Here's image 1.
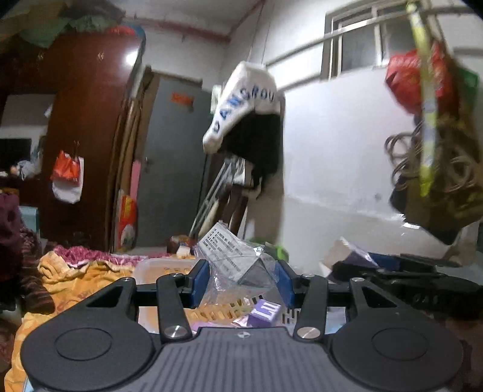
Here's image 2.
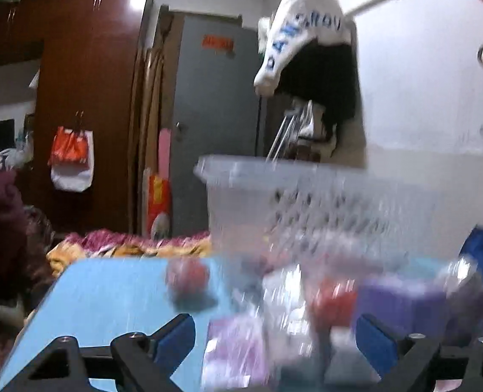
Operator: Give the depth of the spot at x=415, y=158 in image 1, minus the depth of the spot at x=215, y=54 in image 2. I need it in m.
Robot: -2.13 m
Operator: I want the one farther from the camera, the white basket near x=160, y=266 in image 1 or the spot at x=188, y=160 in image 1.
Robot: the spot at x=188, y=160 in image 1
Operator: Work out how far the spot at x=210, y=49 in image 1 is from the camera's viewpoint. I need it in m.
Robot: 2.47 m
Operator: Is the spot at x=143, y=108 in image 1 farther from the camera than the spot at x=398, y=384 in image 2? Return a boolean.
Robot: true
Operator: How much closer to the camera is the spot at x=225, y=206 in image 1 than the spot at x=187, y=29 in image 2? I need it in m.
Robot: 0.67 m
